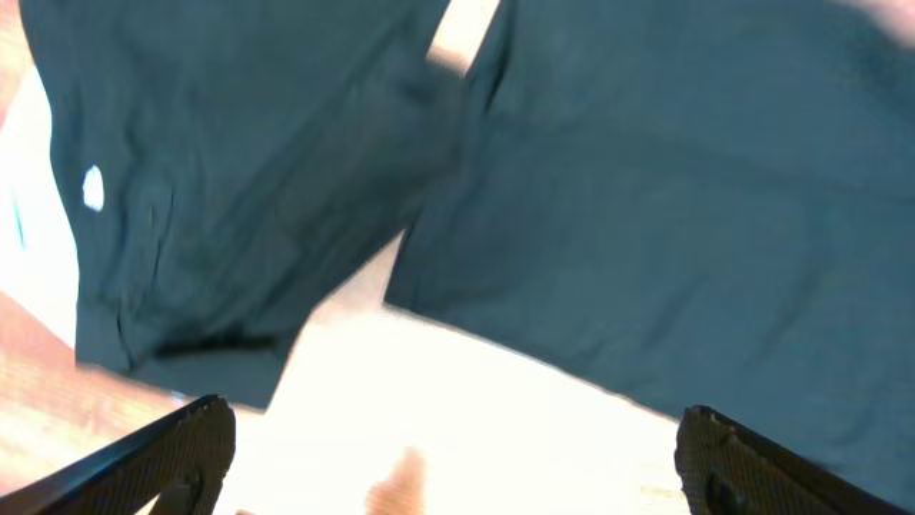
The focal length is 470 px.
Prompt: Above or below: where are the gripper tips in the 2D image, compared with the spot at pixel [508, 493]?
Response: above

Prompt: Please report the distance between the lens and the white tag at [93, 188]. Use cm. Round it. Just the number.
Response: 35

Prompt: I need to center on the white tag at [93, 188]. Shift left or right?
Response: left

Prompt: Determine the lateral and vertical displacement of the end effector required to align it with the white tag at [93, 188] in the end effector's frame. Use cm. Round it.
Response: 27 left, then 3 down

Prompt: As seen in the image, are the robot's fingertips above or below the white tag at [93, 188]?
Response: below

